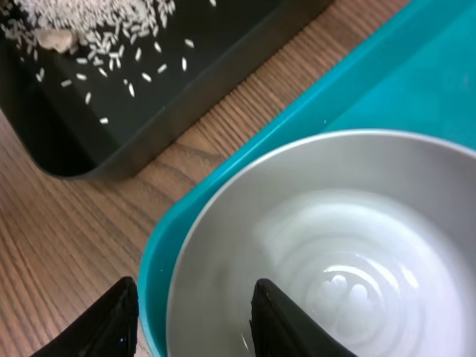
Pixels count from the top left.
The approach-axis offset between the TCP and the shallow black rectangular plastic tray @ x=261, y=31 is 8.2cm.
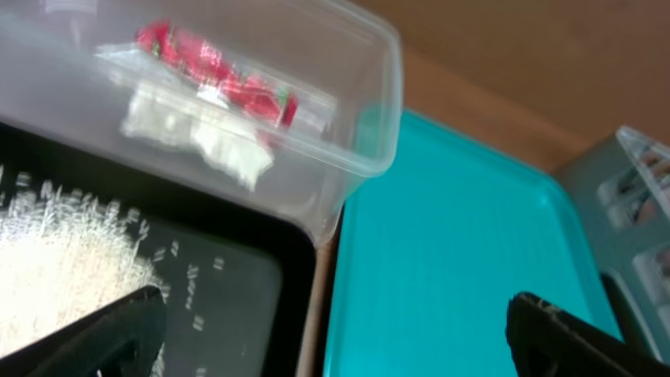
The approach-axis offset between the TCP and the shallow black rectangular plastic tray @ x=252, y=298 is 11.2cm.
